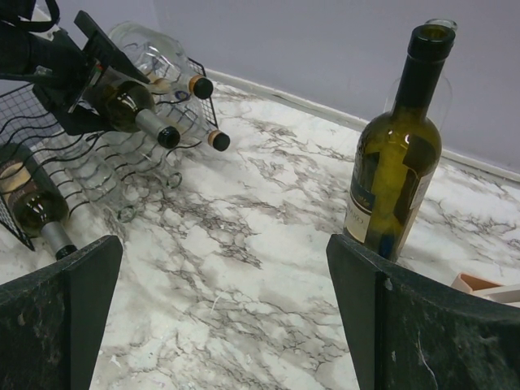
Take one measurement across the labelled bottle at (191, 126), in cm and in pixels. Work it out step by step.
True size ≈ 5.5 cm
Edge pixels: (182, 137), (202, 114)
Size in the image = sqrt((202 - 182)^2 + (137 - 114)^2) = 30 px
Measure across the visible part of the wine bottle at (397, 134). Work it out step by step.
True size ≈ 6.9 cm
Edge pixels: (368, 122), (440, 153)
Size in the image = sqrt((440 - 368)^2 + (153 - 122)^2) = 78 px
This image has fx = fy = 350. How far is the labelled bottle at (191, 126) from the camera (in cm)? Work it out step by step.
Distance from the camera = focal length * true size / size in the image = 350 * 5.5 / 30 = 64.2 cm
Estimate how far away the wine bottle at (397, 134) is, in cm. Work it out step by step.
Distance from the camera = focal length * true size / size in the image = 350 * 6.9 / 78 = 31.0 cm
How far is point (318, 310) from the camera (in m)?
0.426
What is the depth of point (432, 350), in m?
0.070
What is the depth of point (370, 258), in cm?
10.9
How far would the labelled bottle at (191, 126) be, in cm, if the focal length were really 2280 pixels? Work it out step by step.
Distance from the camera = focal length * true size / size in the image = 2280 * 5.5 / 30 = 418.0 cm
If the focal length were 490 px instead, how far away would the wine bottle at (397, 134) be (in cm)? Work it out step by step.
Distance from the camera = focal length * true size / size in the image = 490 * 6.9 / 78 = 43.3 cm
